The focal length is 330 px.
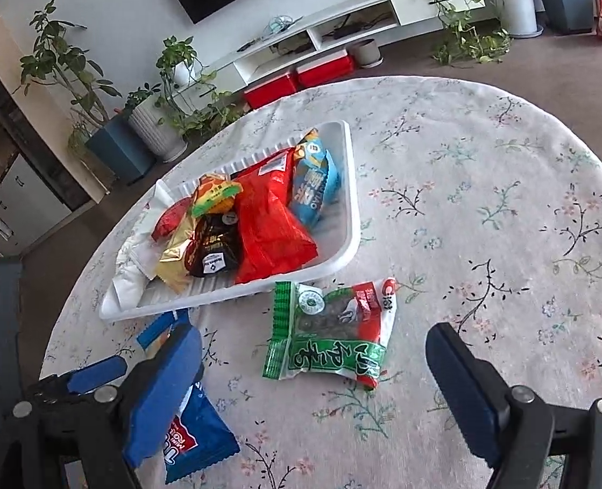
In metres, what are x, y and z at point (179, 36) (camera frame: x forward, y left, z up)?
(1.837, 0.855, 1.425)

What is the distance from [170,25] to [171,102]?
1.905ft

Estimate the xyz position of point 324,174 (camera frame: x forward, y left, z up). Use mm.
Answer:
(246, -18, 53)

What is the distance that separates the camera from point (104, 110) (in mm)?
2127

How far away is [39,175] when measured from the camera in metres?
2.50

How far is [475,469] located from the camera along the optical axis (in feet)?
0.35

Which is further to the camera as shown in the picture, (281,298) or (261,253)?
(261,253)

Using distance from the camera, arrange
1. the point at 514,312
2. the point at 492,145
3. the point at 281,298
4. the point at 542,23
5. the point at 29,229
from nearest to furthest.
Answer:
1. the point at 514,312
2. the point at 281,298
3. the point at 492,145
4. the point at 542,23
5. the point at 29,229

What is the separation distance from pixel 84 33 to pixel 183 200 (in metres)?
2.65

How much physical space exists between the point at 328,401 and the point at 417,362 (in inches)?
2.10

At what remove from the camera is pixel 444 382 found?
0.292 feet

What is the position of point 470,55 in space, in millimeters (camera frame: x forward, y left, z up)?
(1325, -864, 974)

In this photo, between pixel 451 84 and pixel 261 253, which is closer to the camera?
pixel 261 253

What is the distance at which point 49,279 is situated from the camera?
223.9 cm

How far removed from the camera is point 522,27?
1231 mm

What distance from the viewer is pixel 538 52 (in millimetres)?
1136

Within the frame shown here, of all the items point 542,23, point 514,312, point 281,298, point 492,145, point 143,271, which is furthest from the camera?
point 542,23

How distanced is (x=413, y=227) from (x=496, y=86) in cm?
134.0

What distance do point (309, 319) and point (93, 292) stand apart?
372 millimetres

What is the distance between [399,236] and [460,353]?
0.474ft

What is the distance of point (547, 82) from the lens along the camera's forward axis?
3.194 feet

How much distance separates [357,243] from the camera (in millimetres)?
196

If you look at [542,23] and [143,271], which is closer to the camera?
[143,271]
